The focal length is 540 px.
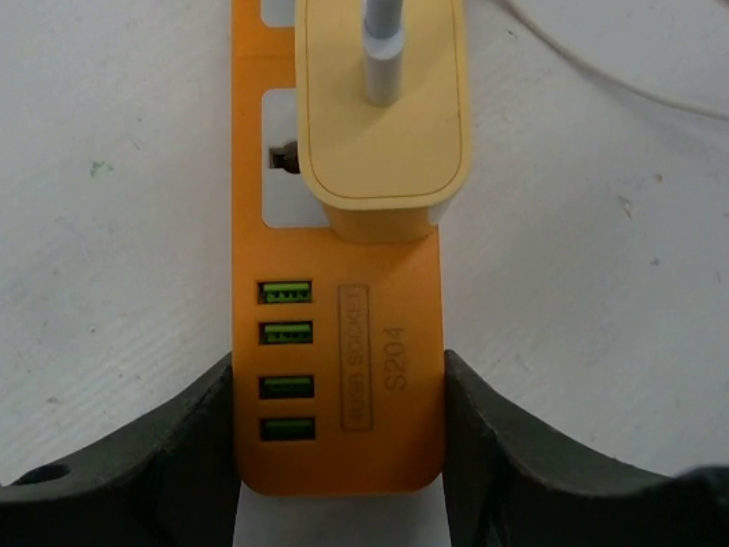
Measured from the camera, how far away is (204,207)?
0.157 metres

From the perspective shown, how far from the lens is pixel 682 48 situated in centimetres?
17.4

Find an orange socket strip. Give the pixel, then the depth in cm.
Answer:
(341,404), 12.4 cm

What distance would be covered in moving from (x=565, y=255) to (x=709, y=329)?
5.3cm

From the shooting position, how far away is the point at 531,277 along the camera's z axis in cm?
16.4

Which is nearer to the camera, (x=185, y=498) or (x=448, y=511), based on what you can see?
(x=185, y=498)

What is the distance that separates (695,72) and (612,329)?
0.299ft

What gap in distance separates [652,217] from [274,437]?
5.25 inches

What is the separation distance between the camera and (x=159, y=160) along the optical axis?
15.7 centimetres

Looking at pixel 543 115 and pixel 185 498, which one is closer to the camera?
pixel 185 498

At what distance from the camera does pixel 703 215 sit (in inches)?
6.70

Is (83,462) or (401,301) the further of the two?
(401,301)

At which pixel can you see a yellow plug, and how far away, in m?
(386,153), 0.085 m

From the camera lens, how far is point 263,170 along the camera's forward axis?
127mm

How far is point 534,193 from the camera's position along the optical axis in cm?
16.6

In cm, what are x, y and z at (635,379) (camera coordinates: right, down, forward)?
(8.4, 3.3, 16.4)

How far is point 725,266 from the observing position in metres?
0.169

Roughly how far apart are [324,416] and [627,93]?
140 mm

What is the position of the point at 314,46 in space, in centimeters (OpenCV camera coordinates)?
(-0.8, -3.7, 8.7)
